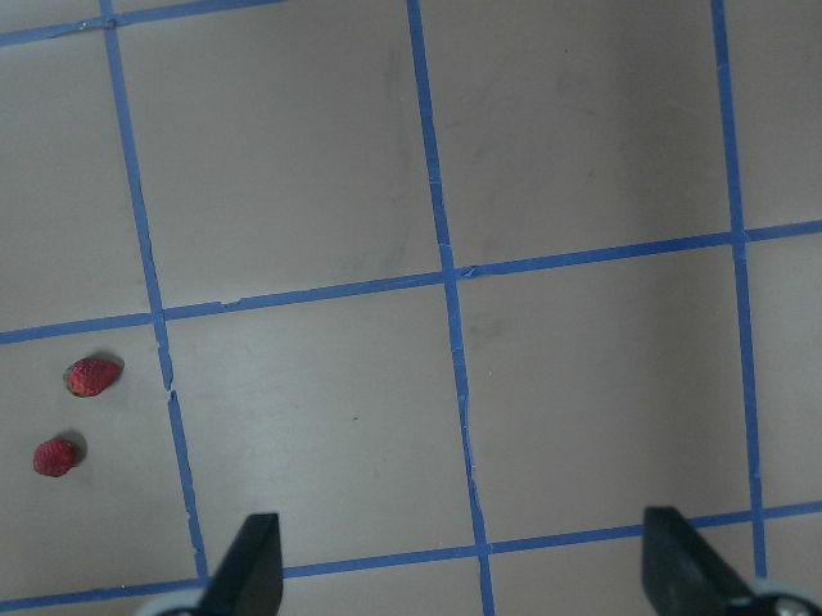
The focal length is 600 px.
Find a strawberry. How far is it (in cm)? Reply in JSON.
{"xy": [90, 375], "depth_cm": 47.5}
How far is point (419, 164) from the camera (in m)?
0.479
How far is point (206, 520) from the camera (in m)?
0.513
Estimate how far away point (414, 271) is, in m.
0.489
